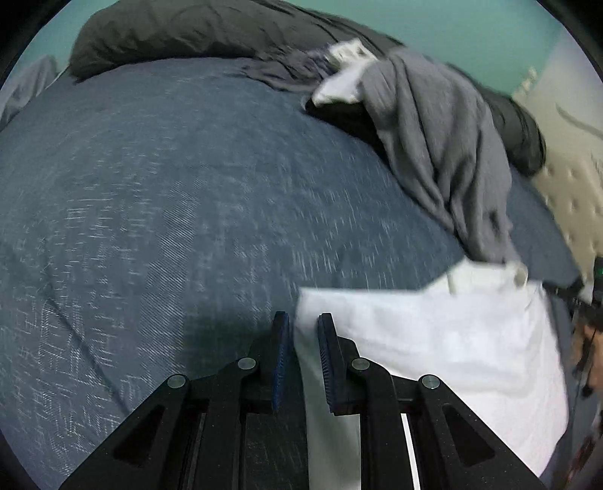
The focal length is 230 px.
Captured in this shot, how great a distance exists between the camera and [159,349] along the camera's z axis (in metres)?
0.10

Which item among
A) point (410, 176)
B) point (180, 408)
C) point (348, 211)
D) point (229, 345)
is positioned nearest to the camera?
point (180, 408)

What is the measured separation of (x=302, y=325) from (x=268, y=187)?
0.11m

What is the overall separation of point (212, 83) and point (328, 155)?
0.824ft

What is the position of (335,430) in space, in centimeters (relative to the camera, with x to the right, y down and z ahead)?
(1.8, 9.4, 9.6)

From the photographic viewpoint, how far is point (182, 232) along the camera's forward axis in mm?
138

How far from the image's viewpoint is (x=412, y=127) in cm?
21.1

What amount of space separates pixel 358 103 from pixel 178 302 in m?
0.29

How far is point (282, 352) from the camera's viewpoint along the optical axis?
0.281 feet

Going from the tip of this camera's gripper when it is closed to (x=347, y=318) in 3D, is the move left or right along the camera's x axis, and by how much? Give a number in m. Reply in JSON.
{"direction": "right", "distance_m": 0.029}

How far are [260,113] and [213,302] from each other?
0.781 ft

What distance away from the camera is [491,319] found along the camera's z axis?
15.6cm

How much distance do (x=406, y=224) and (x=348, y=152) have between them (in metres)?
0.11

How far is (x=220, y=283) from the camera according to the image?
0.422 feet

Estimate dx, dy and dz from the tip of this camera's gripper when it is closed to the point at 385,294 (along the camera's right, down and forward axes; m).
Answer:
(0.060, -0.006, 0.025)

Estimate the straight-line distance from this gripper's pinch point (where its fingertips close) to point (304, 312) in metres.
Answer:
0.004

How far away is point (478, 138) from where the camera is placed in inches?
7.09

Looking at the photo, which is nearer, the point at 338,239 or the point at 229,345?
the point at 229,345

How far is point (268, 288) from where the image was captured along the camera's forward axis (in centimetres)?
13.5

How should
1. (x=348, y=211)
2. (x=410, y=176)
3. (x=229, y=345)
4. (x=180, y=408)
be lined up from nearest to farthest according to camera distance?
(x=180, y=408), (x=229, y=345), (x=348, y=211), (x=410, y=176)

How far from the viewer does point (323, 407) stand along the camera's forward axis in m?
0.10

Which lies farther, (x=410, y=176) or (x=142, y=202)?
(x=410, y=176)

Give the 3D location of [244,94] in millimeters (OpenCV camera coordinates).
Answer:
(-85, -236, 271)

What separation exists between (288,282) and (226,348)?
0.181 ft

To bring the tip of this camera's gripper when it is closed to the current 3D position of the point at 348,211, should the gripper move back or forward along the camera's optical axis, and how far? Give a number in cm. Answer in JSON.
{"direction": "forward", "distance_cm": 6.1}

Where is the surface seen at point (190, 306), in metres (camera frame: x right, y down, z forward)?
(-0.063, 0.029, 0.116)

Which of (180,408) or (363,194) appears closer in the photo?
(180,408)
